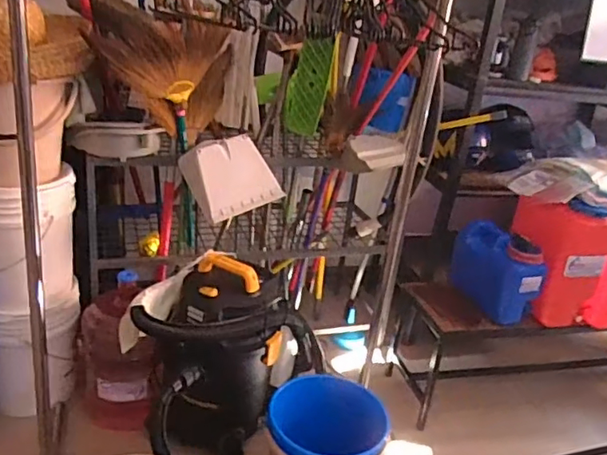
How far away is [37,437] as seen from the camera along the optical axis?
4.932 feet

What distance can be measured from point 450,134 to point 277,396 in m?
1.192

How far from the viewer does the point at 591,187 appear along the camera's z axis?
1703 mm

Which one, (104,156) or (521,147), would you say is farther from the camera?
(521,147)

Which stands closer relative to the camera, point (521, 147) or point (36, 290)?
point (36, 290)

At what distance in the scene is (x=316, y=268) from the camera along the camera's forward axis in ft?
7.583

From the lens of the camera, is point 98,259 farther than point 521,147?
No

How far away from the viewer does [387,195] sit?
7.030 ft

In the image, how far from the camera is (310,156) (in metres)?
1.953

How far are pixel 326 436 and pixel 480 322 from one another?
31.78 inches

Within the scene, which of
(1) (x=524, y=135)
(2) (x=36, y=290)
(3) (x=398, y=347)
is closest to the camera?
(2) (x=36, y=290)

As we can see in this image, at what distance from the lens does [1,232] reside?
1.511 meters

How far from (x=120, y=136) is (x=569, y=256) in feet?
4.602

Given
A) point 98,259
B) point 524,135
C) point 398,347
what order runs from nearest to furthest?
1. point 98,259
2. point 398,347
3. point 524,135

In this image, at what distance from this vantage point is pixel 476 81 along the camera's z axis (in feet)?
6.571

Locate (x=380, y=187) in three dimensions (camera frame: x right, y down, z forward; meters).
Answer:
(0.293, -0.153, 2.149)

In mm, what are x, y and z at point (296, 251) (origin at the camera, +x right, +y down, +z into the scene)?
(-25, 91, 2125)

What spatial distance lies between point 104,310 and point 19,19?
2.798ft

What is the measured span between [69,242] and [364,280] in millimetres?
1161

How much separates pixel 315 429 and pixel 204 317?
1.338 ft

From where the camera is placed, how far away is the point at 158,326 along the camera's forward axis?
1.392 meters

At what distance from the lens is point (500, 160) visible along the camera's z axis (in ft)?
7.890

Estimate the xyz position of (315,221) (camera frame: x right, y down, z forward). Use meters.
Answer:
(0.046, -0.022, 2.112)
